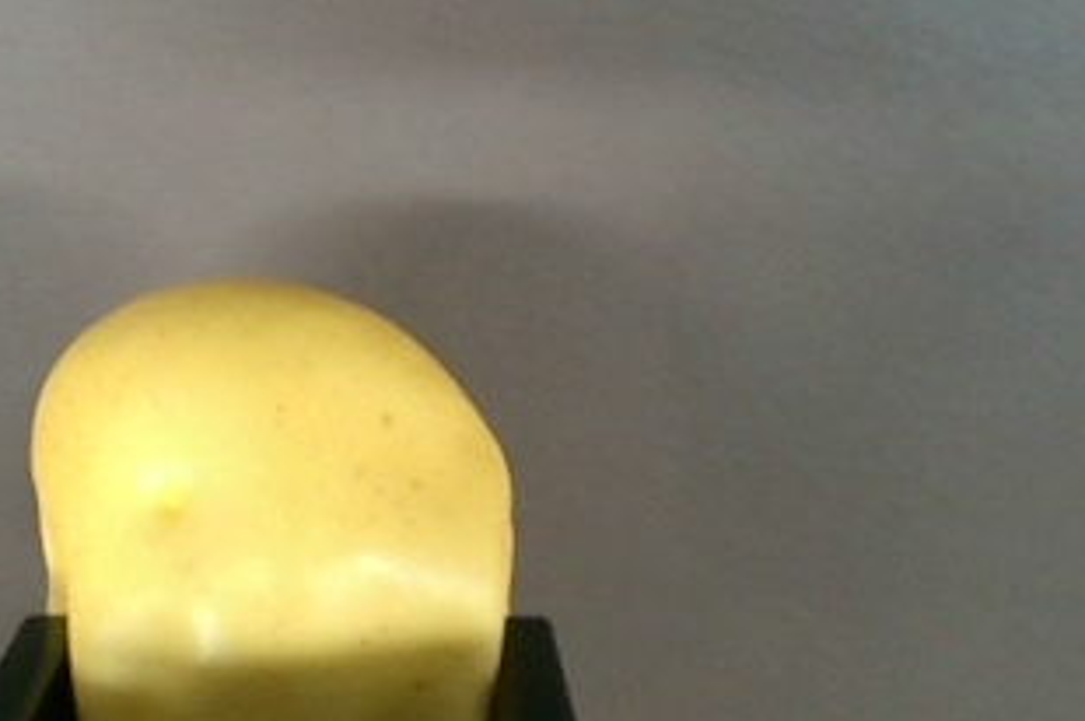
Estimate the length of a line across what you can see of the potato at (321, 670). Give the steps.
Real size ~ 4.3 cm
Edge pixels: (71, 670), (498, 670)
Size in the image = 498 - 71 = 427 px
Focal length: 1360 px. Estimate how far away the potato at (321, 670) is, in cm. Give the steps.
Distance = focal length * real size / size in the image = 1360 * 4.3 / 427 = 13.7 cm
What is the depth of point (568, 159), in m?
0.21
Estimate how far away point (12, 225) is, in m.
0.21
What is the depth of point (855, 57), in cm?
20.7
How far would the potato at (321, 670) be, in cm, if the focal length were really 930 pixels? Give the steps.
Distance = focal length * real size / size in the image = 930 * 4.3 / 427 = 9.4 cm
